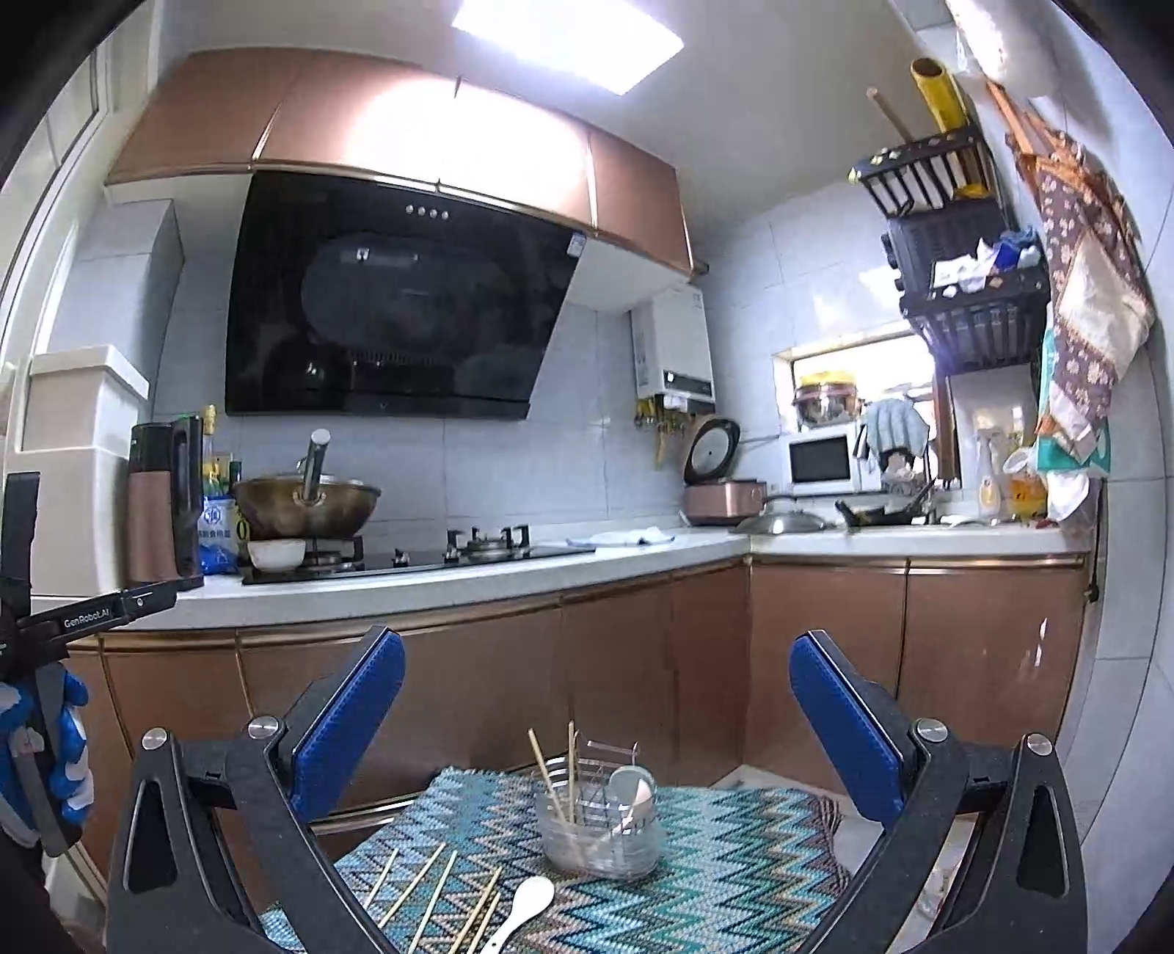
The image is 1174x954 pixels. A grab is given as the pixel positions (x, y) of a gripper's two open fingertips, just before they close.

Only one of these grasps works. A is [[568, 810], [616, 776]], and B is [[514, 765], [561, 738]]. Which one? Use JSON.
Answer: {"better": "A", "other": "off_balance"}

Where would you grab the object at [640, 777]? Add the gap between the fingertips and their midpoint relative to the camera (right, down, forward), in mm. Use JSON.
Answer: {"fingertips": [[520, 757], [560, 769]], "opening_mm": 58, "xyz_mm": [-68, 312, 467]}

